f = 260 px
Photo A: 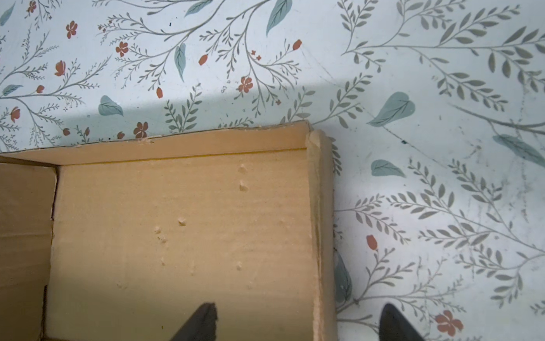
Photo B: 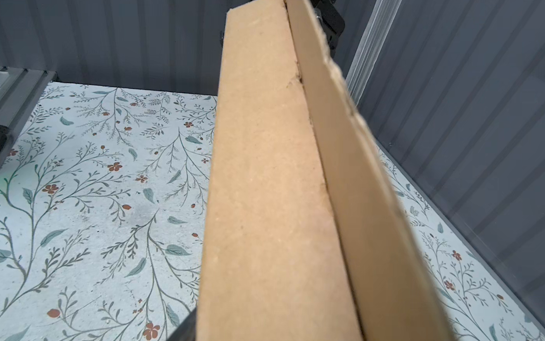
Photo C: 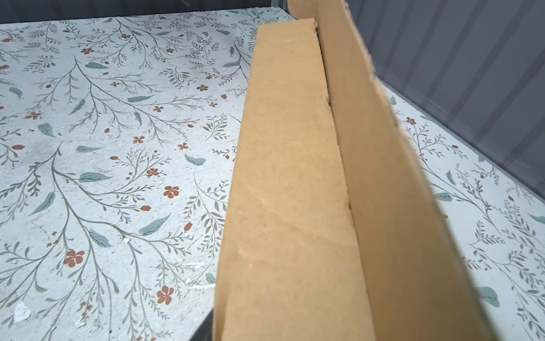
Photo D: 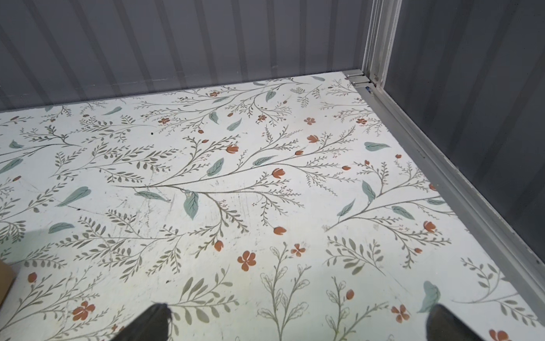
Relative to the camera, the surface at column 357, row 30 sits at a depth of 476 mm.
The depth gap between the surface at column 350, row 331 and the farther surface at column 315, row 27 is 278 mm.
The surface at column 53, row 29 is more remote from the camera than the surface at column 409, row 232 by 187 mm.
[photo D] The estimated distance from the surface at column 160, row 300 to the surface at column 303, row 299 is 114 mm.
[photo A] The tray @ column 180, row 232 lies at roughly 227 mm from the camera.
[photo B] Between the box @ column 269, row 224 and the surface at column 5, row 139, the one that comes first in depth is the box @ column 269, row 224.
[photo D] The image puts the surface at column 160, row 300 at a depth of 219 mm.
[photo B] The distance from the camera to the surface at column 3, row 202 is 349 mm.
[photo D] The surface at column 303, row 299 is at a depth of 206 mm.
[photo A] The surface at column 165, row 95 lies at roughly 245 mm from the camera.
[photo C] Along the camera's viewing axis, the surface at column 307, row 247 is 87 mm out.
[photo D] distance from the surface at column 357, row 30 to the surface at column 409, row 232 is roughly 386 mm
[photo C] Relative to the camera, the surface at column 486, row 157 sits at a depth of 426 mm.
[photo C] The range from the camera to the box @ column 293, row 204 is 99 mm.
